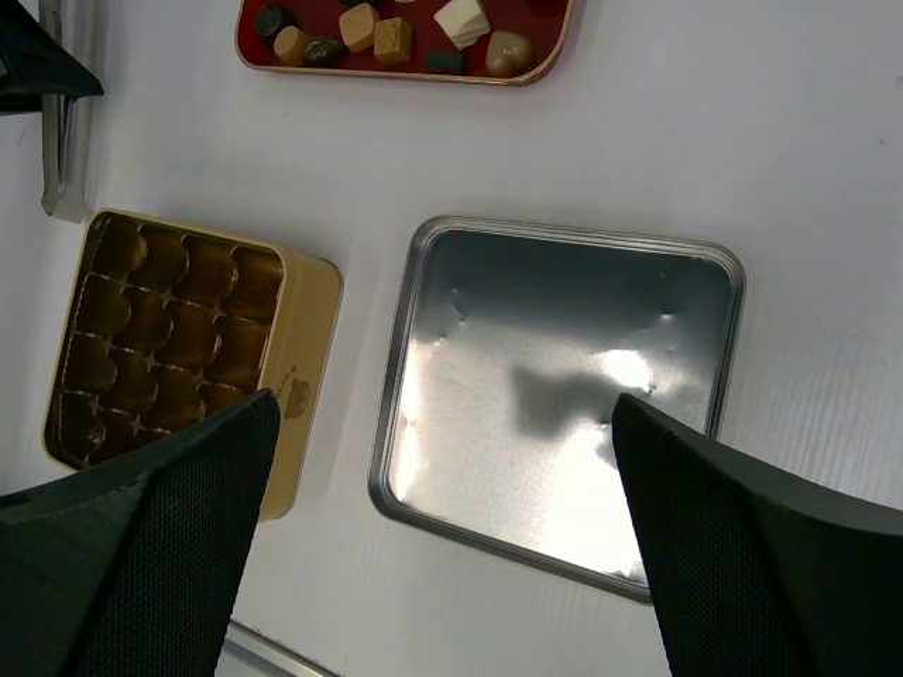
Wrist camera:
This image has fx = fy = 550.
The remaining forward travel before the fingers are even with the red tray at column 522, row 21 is 27.0 cm.
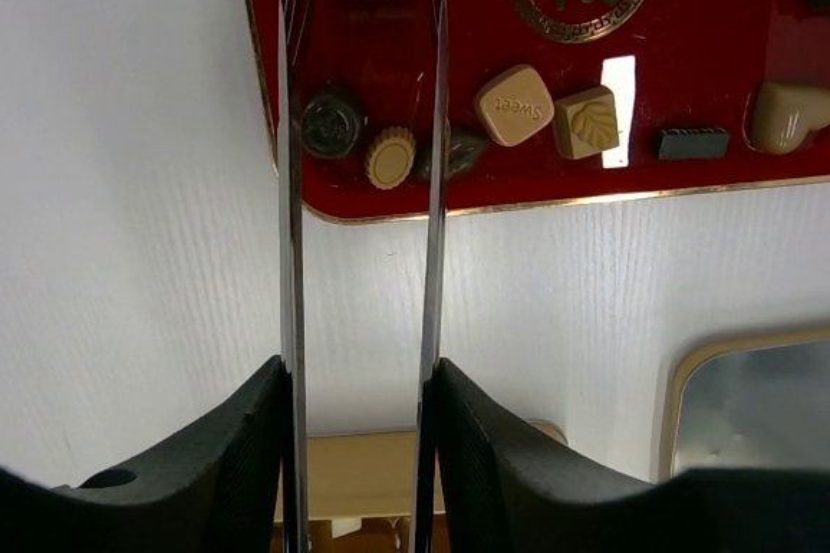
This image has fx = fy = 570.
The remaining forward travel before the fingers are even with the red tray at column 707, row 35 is 13.0 cm.
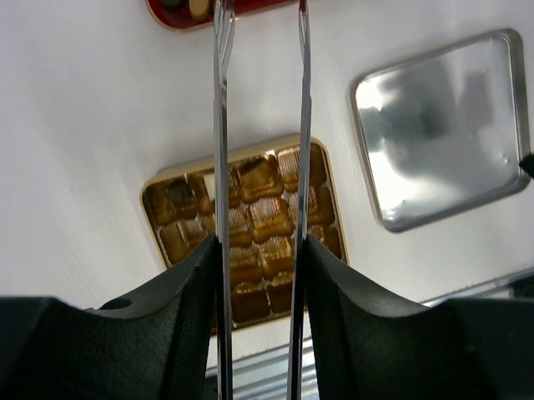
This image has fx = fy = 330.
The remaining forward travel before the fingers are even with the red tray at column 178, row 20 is 24.1 cm.
